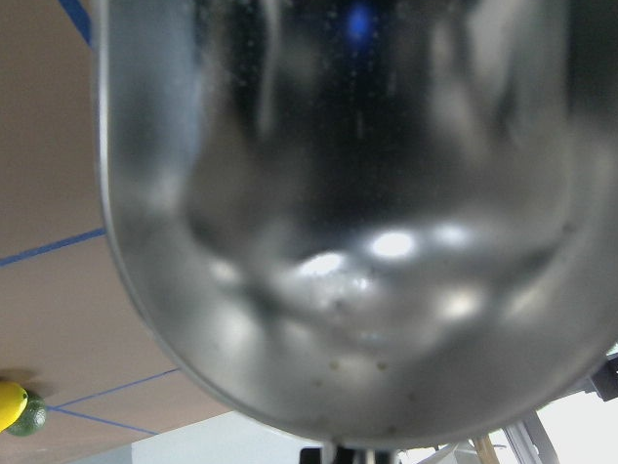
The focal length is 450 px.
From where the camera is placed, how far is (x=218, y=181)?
0.599 feet

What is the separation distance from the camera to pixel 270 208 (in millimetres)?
182

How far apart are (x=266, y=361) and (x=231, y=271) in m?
0.04

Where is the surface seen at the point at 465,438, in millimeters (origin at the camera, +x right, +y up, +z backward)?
(50, -66, -143)

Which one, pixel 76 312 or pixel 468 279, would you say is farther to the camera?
pixel 76 312

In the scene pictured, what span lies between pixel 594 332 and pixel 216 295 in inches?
5.30

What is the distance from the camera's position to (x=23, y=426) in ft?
2.03

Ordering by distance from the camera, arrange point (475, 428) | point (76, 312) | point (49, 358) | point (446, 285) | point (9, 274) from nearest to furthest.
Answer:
point (475, 428) → point (446, 285) → point (9, 274) → point (76, 312) → point (49, 358)

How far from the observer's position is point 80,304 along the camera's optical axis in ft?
1.60

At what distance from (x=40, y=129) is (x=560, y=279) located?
1.010ft

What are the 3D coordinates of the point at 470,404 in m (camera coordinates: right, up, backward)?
(0.053, -0.056, -0.147)

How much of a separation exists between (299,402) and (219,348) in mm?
35

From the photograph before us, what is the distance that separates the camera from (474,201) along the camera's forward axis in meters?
0.17

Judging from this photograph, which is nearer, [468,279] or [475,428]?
[475,428]

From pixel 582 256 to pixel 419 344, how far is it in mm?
67

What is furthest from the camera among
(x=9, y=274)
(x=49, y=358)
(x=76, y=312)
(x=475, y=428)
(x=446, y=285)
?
(x=49, y=358)

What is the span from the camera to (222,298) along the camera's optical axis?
0.17 meters

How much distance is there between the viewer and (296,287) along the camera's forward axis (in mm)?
174

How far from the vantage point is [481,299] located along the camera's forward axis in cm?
16.5

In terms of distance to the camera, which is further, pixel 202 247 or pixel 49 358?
pixel 49 358

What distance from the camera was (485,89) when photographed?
0.17 m

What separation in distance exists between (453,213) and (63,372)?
632 millimetres

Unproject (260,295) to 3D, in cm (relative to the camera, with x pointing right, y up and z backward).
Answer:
(-1.9, -2.4, -17.4)
